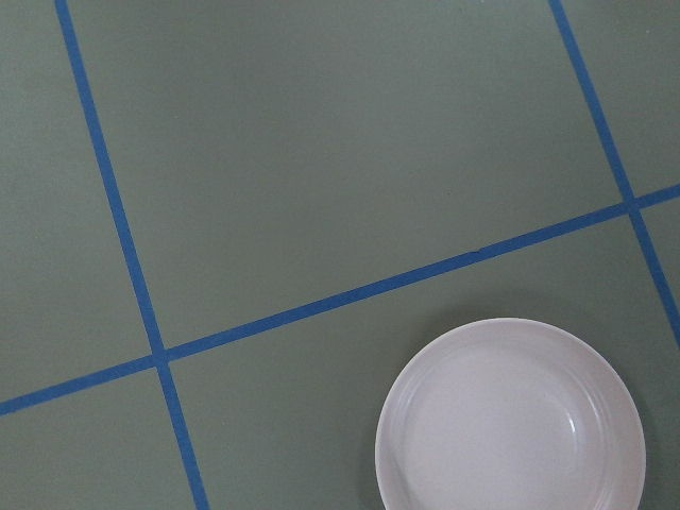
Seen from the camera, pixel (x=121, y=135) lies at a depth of 41.7 centimetres.
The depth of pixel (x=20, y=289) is 40.6 centimetres.
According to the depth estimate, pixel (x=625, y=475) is 37.5 centimetres from the camera.
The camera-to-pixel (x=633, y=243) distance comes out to 40.5 centimetres.
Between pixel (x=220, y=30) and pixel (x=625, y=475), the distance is 48.6 centimetres.
